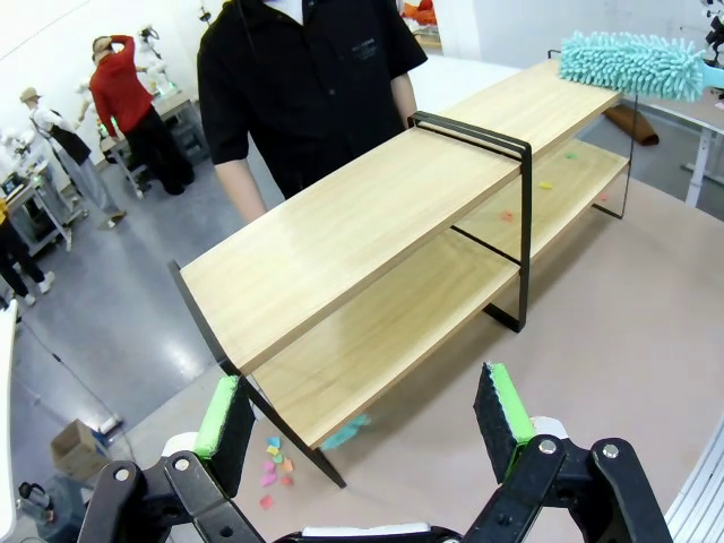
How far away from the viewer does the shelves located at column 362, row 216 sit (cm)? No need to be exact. Depth: 45cm.
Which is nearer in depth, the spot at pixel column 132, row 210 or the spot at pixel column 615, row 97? the spot at pixel column 615, row 97
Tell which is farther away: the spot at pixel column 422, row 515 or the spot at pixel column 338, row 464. The spot at pixel column 338, row 464 is further.
